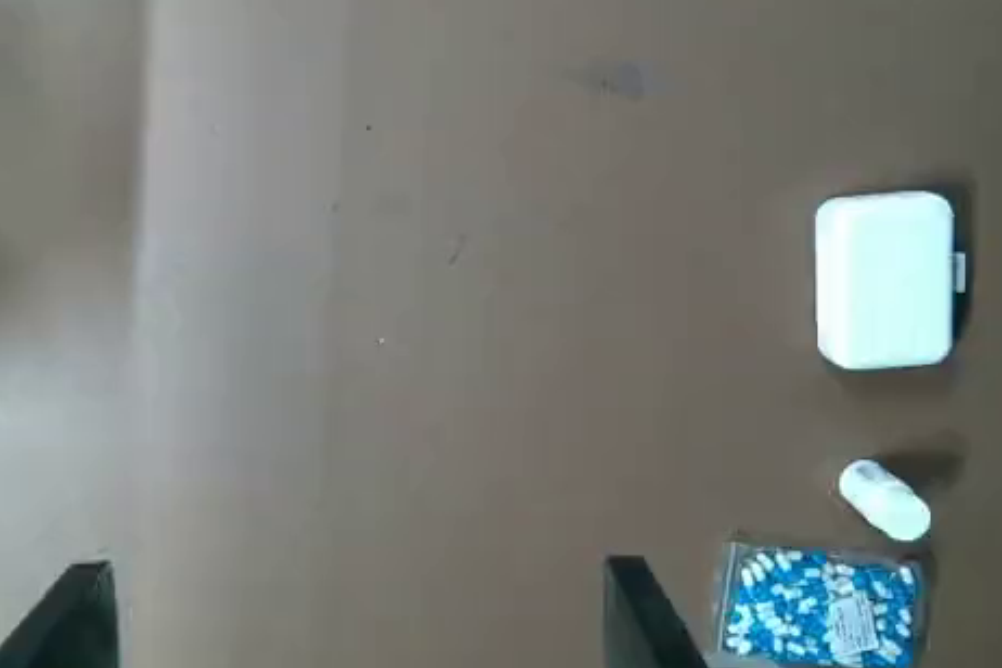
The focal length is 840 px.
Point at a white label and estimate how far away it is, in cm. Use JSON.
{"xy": [851, 621], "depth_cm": 57.2}
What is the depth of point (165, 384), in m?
0.58
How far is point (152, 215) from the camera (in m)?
0.56
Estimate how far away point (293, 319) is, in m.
0.57
